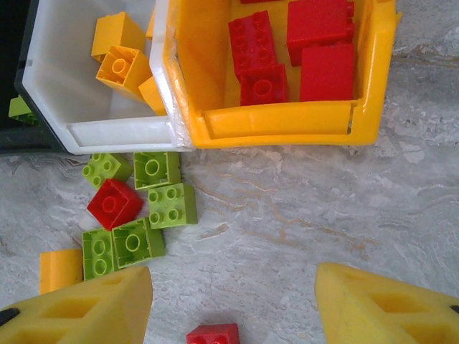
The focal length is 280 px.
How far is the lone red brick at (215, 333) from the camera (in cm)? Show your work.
Actual span ≈ 3.5 cm
Endpoints: (188, 333), (239, 333)
Span in the image = 239 - 188 = 51 px
Distance from the camera = focal length · actual span / span in the image = 280 · 3.5 / 51 = 19.2 cm
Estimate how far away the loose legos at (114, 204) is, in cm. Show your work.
Actual span ≈ 3.8 cm
Endpoints: (99, 222), (131, 187)
Span in the image = √((131 - 99)² + (222 - 187)²) = 47 px
Distance from the camera = focal length · actual span / span in the image = 280 · 3.8 / 47 = 22.6 cm
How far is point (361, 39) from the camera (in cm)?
15.8
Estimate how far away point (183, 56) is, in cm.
16.8
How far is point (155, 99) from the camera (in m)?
0.223
